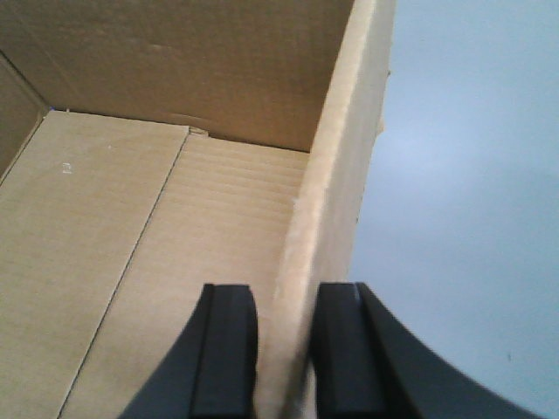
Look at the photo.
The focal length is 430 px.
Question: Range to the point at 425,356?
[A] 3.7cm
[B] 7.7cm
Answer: [B] 7.7cm

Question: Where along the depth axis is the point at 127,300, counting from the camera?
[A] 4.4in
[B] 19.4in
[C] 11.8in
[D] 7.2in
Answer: [C] 11.8in

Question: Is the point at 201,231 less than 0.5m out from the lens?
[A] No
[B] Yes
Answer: [B] Yes

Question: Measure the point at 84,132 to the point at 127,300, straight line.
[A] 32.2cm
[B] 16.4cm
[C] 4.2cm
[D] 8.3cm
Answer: [B] 16.4cm

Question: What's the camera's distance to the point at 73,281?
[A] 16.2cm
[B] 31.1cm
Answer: [B] 31.1cm

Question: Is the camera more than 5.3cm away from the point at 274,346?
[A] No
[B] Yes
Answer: [B] Yes

